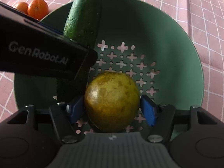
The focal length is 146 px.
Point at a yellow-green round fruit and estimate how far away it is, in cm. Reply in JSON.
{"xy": [112, 100], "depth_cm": 11.3}
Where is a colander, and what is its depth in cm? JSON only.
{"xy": [182, 47], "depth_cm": 15.6}
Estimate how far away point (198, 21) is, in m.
0.280
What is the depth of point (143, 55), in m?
0.222
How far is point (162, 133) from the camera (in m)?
0.061
